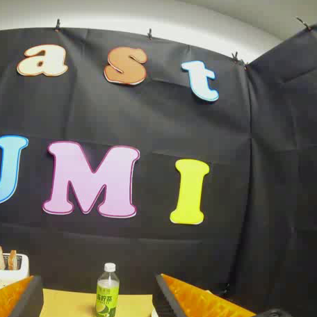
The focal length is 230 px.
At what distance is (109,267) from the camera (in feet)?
1.64

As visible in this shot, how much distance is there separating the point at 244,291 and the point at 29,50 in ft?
5.42

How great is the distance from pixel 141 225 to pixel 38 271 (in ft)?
1.45

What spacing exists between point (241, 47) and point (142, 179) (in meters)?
1.27

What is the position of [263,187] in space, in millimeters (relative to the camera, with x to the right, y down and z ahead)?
(509, 136, 1004)

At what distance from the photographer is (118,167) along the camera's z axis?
842 mm

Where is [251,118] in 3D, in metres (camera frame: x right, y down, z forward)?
(0.511, -0.255, 1.151)

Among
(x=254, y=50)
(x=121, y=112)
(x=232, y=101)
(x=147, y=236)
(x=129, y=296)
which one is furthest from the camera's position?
(x=254, y=50)

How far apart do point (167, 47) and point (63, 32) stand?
1.757 feet

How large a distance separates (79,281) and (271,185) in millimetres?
946

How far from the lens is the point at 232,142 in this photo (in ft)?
3.48

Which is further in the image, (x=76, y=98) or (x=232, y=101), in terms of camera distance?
(x=232, y=101)

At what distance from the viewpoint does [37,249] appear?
667 mm

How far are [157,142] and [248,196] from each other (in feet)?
1.76

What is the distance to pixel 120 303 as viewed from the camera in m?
0.59

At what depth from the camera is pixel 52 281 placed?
2.146 feet

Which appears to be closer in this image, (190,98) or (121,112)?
(121,112)

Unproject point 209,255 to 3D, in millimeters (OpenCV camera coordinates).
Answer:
(247, 469, 901)

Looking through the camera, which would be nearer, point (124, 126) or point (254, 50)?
point (124, 126)

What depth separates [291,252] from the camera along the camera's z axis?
0.78 metres

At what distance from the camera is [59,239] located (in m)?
0.70

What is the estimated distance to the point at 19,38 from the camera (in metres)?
0.84

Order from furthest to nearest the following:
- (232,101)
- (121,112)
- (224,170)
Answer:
(232,101), (224,170), (121,112)
